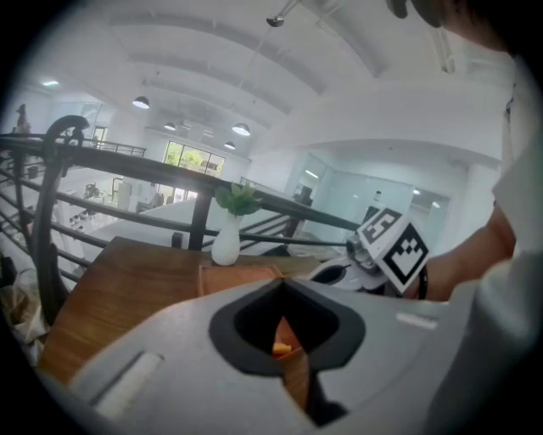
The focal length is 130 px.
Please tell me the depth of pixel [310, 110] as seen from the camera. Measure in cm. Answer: Approx. 265cm
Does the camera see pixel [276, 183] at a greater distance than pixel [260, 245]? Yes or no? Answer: Yes
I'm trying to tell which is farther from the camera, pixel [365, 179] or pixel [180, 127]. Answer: Pixel [180, 127]
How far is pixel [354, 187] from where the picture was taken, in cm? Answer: Approx. 352cm
